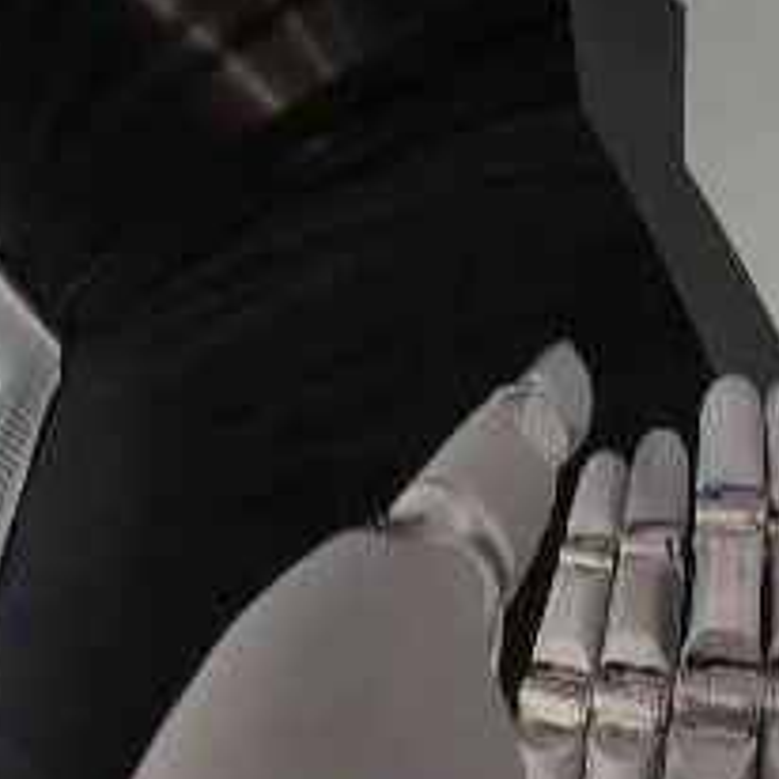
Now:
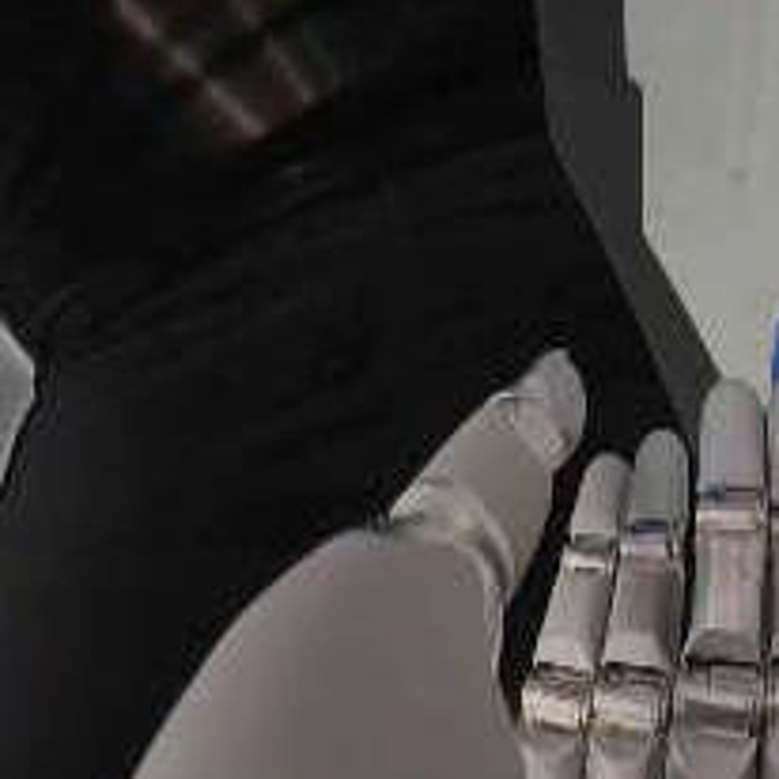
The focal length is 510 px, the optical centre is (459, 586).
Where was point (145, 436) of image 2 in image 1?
[172, 415]
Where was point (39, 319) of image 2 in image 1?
[64, 302]
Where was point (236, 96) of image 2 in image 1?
[256, 71]
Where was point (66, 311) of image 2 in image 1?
[90, 293]
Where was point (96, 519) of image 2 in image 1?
[123, 500]
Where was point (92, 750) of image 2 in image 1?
[121, 731]
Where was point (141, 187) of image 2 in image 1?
[163, 166]
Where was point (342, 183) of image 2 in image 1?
[367, 155]
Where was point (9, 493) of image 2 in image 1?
[37, 476]
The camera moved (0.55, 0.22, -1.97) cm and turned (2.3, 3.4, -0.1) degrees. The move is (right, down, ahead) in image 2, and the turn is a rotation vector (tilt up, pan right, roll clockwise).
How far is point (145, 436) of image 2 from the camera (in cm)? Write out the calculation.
Match in image 1: (172, 415)
Lens distortion: too large to triangulate
Depth ≈ 114.6 cm
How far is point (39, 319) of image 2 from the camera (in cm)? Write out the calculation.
Match in image 1: (64, 302)
Lens distortion: too large to triangulate
Depth ≈ 136.9 cm
